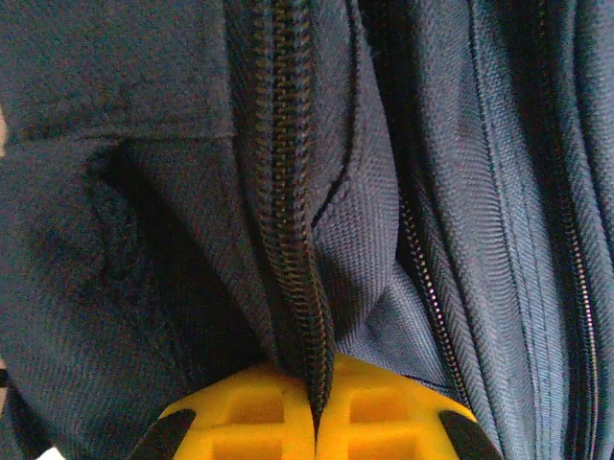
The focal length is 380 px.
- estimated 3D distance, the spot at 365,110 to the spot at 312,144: 12 mm
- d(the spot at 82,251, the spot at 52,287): 9 mm
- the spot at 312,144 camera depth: 66 mm
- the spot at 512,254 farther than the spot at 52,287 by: 27 mm
